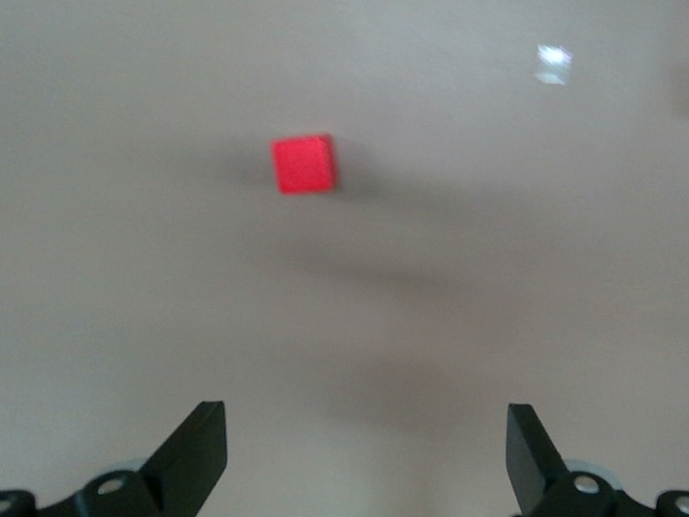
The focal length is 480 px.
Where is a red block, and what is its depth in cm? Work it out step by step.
Position in the image: (305, 157)
Opposite edges: (300, 137), (307, 191)
Span in the image = √((307 − 300)² + (191 − 137)²) = 54 px
Actual span ≈ 5.0 cm
Depth = focal length × actual span / span in the image = 480 × 5.0 / 54 = 44.4 cm
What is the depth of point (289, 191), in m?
0.446
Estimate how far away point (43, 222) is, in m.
0.508
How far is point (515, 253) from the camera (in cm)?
51.0
